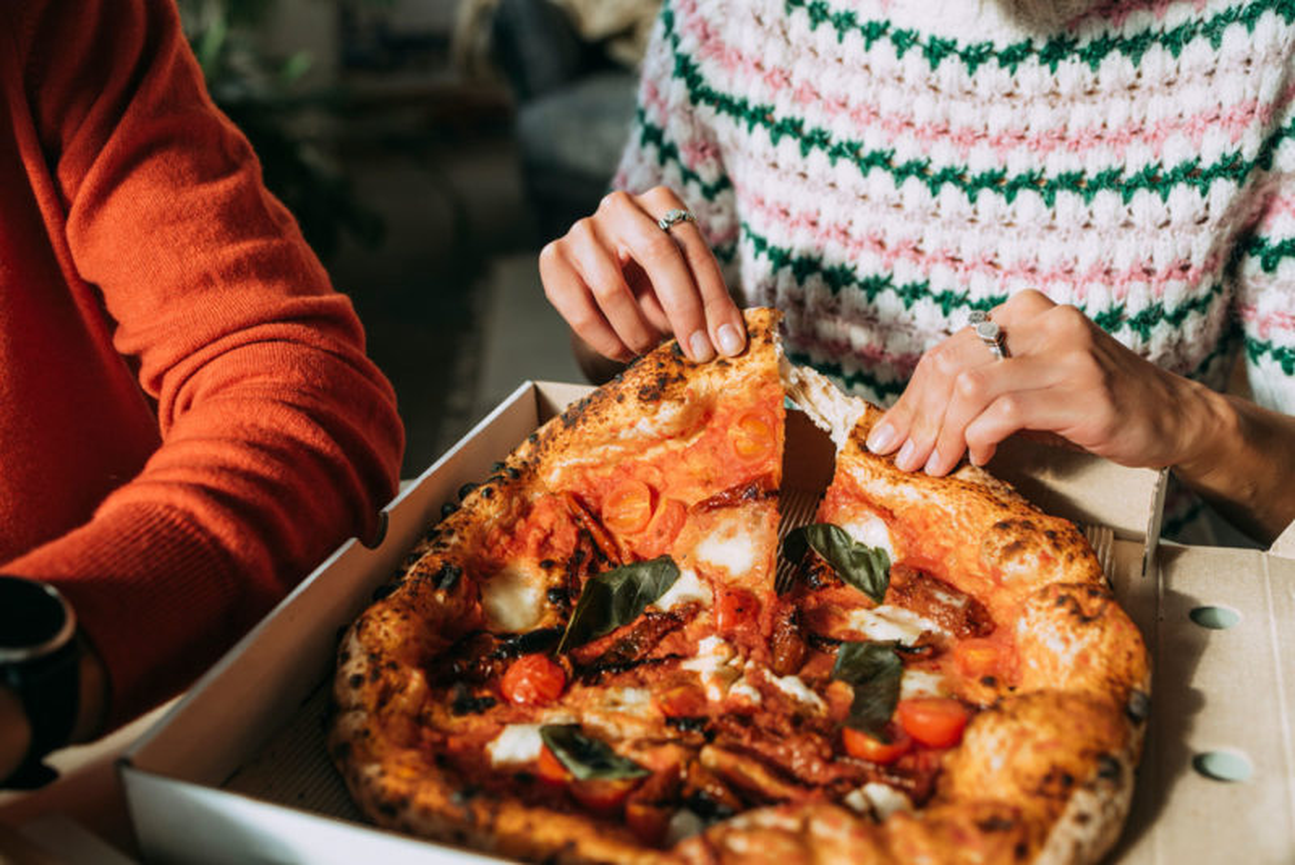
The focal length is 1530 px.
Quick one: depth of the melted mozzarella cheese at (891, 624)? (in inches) Approximately 21.6 in.
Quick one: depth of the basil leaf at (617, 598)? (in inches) Approximately 22.2 in.
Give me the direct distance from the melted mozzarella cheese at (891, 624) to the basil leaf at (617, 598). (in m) About 0.100 m, straight-line.
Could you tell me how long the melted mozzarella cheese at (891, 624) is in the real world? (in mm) Best guess, 33 mm.
